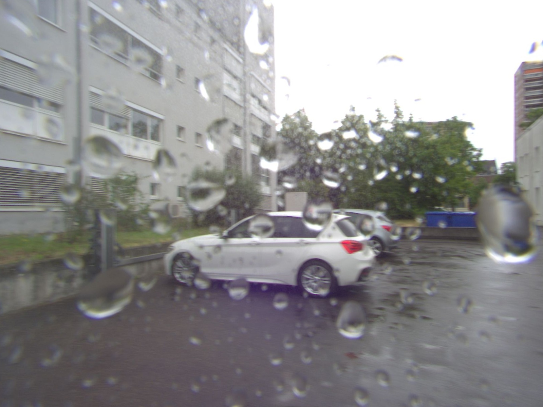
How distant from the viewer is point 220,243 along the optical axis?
636 centimetres

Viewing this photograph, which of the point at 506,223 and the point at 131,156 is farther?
the point at 506,223

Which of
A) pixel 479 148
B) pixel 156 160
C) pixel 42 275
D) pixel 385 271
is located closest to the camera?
pixel 42 275

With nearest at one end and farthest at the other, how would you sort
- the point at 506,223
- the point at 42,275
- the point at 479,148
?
the point at 42,275, the point at 506,223, the point at 479,148

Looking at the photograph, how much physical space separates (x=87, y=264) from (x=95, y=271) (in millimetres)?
256

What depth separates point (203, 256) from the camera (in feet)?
21.1

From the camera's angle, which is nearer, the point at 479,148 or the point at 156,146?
the point at 156,146

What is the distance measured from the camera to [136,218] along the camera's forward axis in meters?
12.0

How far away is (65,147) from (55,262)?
25.2 ft

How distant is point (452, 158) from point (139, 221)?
20.2m

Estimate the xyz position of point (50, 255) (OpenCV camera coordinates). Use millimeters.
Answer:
(-3815, 863, 5995)

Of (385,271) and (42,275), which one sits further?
(385,271)

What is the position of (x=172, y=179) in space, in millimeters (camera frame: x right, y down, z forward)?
(-4969, -1163, 17218)

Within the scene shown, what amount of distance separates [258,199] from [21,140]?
817 centimetres

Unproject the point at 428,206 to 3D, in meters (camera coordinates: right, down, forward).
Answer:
(11.41, 0.21, 23.54)

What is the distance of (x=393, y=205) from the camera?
2326cm

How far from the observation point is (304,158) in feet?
129

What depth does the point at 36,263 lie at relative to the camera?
211 inches

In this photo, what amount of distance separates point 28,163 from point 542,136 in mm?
34871

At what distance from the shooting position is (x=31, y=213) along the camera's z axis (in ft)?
35.4

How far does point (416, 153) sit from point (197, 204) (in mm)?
17341

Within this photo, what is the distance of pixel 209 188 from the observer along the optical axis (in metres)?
13.1

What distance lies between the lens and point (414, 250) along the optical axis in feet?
40.0
